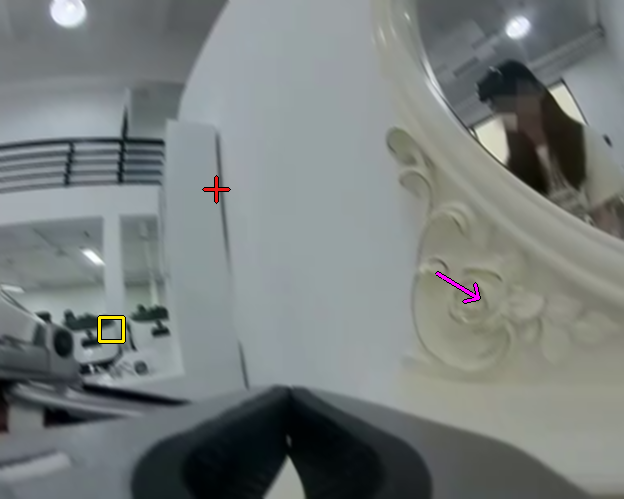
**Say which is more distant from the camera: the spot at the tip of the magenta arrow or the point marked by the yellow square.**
the point marked by the yellow square

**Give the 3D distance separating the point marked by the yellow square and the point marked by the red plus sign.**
176.0 cm

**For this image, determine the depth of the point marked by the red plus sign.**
105.4 cm

